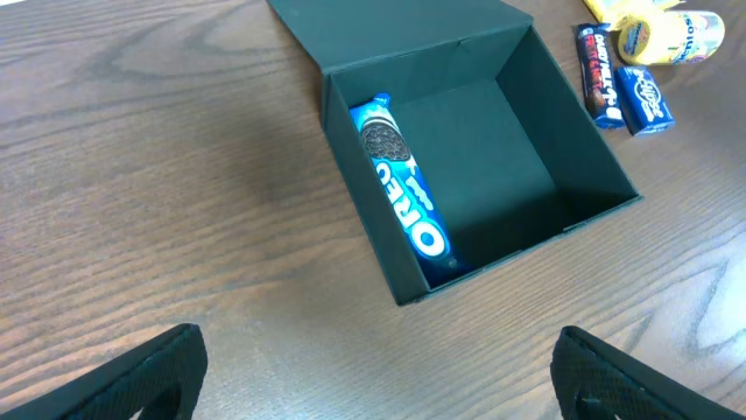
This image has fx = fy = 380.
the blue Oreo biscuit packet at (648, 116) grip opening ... 43mm
